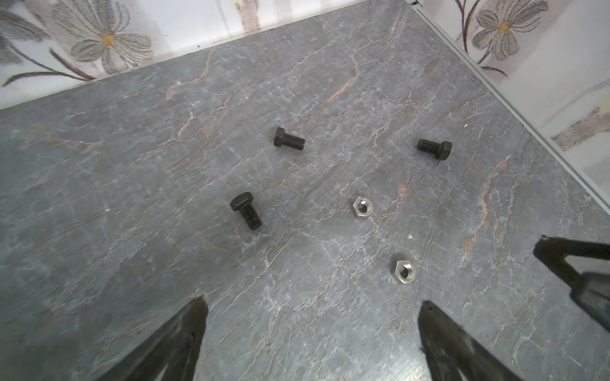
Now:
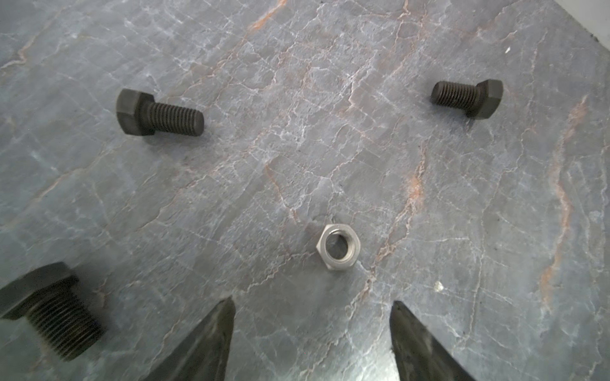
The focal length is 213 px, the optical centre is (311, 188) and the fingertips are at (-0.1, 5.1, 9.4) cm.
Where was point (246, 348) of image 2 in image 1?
[317, 244]
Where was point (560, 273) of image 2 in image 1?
[476, 242]
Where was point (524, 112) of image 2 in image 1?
[470, 160]
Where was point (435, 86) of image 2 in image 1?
[419, 140]
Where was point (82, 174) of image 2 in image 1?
[250, 160]
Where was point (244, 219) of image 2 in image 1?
[319, 190]
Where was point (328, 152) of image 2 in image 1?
[361, 166]
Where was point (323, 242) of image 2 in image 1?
[356, 204]
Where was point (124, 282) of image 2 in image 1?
[267, 207]
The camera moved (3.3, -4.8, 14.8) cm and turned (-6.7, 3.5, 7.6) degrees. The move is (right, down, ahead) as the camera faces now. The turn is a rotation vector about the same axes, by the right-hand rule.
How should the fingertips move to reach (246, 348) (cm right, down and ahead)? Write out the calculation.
Match in image 1: (317, 244)
Lens distortion: small
Without the rotation = (317, 244) rotated by (6.7, -3.5, -7.6) degrees = (310, 218)
Parallax in y = 218 − 348 = -130 px
Pixels from centre = 218 − 188 = 30 px
Depth = (focal length × move down − pixels from centre × move ahead) ÷ parallax = (213 × (-4.8) − 30 × 14.8) ÷ (-130) = (-1022.4 − 444) ÷ (-130) = -1466.4 ÷ (-130) = 11.3 cm
Right of the camera ≈ -3.5 cm
Down from the camera ≈ 8.0 cm
From the fingertips = (right, down, depth) − fingertips = (-3.5, 8.0, 11.3) − (-0.1, 5.1, 9.4) = (-3.4, 2.9, 1.9) cm
Between the fingers? no
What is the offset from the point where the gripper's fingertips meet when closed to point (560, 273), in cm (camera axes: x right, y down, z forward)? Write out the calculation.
Match in image 1: (476, 242)
Lens distortion: small
Without the rotation = (476, 242) rotated by (6.7, -3.5, -7.6) degrees = (457, 195)
Parallax in x = 457 − 560 = -103 px
Pixels from centre = 457 − 311 = 146 px
Depth = (focal length × move right − pixels from centre × move ahead) ÷ parallax = (213 × 3.3 − 146 × 14.8) ÷ (-103) = (702.9 − 2160.8) ÷ (-103) = -1457.9 ÷ (-103) = 14.2 cm
Right of the camera ≈ 16.6 cm
Down from the camera ≈ 5.4 cm
From the fingertips = (right, down, depth) − fingertips = (16.6, 5.4, 14.2) − (-0.1, 5.1, 9.4) = (16.7, 0.3, 4.8) cm
Between the fingers? no
